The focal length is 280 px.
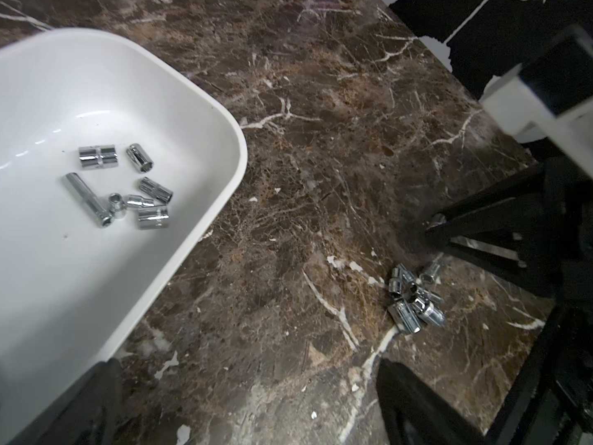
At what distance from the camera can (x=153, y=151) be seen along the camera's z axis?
8.78 inches

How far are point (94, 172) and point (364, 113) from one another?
0.327 meters

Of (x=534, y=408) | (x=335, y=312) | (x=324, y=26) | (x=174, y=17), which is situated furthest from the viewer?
(x=324, y=26)

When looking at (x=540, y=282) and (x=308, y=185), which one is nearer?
(x=540, y=282)

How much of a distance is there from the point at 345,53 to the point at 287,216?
12.00 inches

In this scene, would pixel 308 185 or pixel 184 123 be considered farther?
pixel 308 185

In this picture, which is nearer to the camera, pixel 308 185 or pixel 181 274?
pixel 181 274

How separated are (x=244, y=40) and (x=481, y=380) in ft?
1.405

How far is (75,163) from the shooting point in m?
0.190

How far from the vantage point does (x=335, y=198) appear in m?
0.299

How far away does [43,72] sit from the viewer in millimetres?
166

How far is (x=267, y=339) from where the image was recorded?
0.685 feet

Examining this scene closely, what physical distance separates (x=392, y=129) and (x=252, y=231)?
258mm

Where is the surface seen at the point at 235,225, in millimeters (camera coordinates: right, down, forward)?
(-54, 2, 236)

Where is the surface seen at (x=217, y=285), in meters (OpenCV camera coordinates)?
(-0.062, 0.045, 0.208)

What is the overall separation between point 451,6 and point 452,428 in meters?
0.723

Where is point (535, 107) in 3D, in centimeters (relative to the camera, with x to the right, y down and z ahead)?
(12.7, -5.8, 17.1)

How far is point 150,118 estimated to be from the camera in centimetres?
21.5

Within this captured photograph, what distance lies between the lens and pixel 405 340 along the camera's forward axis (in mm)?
263

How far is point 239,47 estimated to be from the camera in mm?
342

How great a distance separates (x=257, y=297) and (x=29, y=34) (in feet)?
1.034

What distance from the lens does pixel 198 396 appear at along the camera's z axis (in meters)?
0.174

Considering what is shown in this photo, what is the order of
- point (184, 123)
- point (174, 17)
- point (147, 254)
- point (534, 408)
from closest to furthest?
1. point (147, 254)
2. point (184, 123)
3. point (534, 408)
4. point (174, 17)
